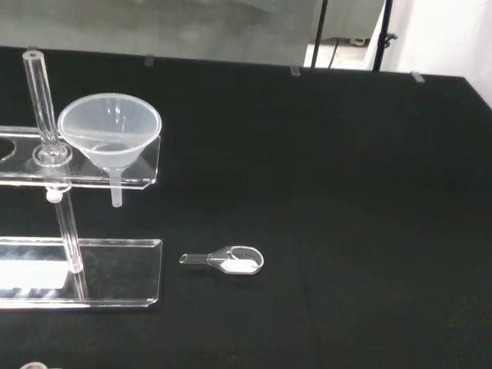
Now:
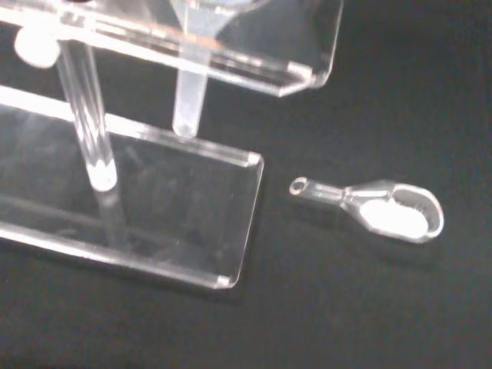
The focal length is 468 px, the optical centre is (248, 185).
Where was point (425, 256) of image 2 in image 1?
[259, 282]
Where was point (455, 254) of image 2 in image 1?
[275, 278]
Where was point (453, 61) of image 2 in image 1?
[266, 182]
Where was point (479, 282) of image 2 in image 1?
[289, 289]
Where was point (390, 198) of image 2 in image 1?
[232, 254]
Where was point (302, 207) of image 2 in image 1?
[188, 271]
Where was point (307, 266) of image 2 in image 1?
[194, 299]
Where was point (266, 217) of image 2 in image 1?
[168, 279]
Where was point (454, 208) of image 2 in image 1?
[273, 256]
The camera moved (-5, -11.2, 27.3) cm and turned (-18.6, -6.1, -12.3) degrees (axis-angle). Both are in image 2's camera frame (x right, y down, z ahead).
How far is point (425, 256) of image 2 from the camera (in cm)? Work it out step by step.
In image 1: (259, 282)
Lens distortion: small
Corrected for the turn = (259, 282) rotated by (18.6, 6.1, 12.3) degrees = (304, 135)
Disparity in x = 304 - 425 = -121 px
Pixels from centre = 304 - 248 = 56 px
Depth = (focal length * move right - pixels from centre * move ahead) / disparity = (468 * (-5) - 56 * 27.3) / (-121) = (-2340 - 1528.8) / (-121) = -3868.8 / (-121) = 32.0 cm
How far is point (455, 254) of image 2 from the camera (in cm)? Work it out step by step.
In image 1: (275, 278)
Lens distortion: small
Corrected for the turn = (275, 278) rotated by (18.6, 6.1, 12.3) degrees = (321, 135)
Disparity in x = 321 - 455 = -134 px
Pixels from centre = 321 - 248 = 73 px
Depth = (focal length * move right - pixels from centre * move ahead) / disparity = (468 * (-5) - 73 * 27.3) / (-134) = (-2340 - 1992.9) / (-134) = -4332.9 / (-134) = 32.3 cm
